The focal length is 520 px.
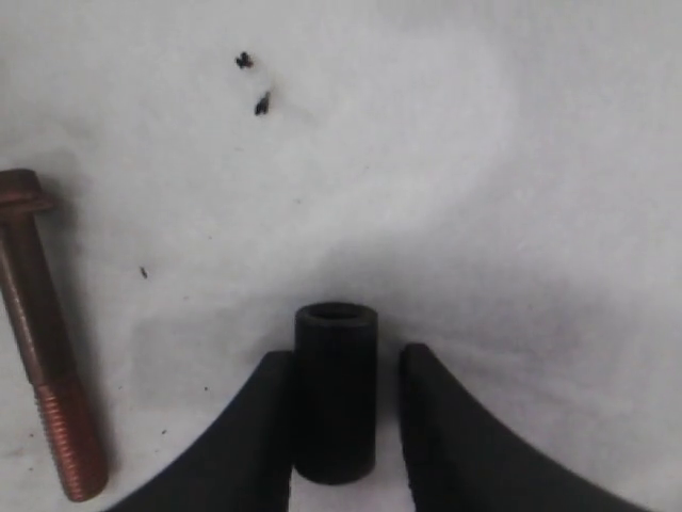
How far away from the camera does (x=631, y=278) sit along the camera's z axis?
0.376 ft

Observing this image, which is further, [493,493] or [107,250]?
[107,250]

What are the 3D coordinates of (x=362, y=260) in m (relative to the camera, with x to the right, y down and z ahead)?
(0.004, 0.005, 0.116)

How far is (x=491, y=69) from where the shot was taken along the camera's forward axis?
111 mm

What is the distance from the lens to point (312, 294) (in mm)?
117

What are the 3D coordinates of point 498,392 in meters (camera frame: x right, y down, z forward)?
(0.034, 0.035, 0.118)

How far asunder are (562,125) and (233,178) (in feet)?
0.234

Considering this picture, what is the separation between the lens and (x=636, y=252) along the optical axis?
0.374ft

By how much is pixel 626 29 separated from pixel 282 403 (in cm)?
10.2

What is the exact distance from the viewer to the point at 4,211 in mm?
105

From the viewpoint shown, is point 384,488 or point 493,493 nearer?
point 493,493

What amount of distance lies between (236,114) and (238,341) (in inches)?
1.98

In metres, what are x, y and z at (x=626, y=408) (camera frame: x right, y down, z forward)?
(0.062, 0.038, 0.117)

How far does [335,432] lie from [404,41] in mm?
82

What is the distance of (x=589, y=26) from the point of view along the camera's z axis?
4.33 inches

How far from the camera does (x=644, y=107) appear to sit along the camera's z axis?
4.38 inches

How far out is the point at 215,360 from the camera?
11.9cm

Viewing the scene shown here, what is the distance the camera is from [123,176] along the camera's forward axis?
0.116 metres

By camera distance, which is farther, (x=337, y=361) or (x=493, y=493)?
(x=337, y=361)

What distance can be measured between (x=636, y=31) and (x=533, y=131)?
0.095ft

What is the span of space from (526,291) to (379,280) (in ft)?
0.106
